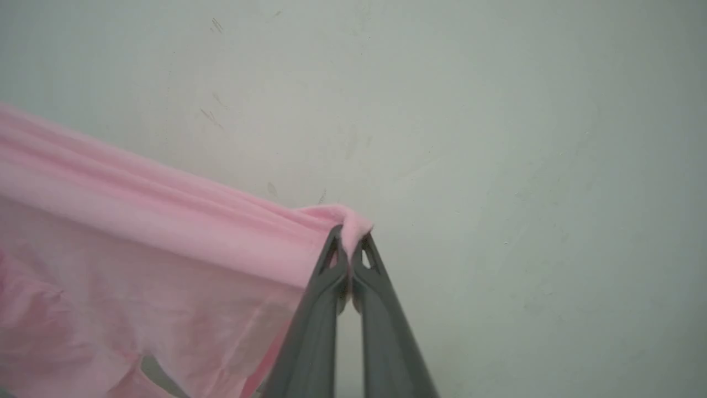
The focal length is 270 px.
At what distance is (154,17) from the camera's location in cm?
26.7

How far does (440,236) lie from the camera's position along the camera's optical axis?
0.304 metres

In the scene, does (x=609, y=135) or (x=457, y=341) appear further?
(x=457, y=341)

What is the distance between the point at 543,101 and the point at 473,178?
0.089m

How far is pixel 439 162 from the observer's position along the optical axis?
273 mm

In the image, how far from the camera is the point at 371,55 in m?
0.248

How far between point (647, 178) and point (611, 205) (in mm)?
38

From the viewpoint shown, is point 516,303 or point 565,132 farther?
point 516,303

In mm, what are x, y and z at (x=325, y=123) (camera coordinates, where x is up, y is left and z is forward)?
(75, 26, 278)

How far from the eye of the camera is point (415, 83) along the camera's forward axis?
250 mm

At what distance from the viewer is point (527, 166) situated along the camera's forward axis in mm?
260

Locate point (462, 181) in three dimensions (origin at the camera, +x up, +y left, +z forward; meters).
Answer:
(0.016, -0.112, 0.277)

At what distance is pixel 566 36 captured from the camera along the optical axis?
217 millimetres

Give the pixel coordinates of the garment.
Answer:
[138,248]

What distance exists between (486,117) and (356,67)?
12.9 centimetres

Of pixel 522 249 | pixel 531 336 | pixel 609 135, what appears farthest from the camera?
pixel 531 336

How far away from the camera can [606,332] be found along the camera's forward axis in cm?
31.4

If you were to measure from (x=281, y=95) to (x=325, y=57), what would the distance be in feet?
0.191
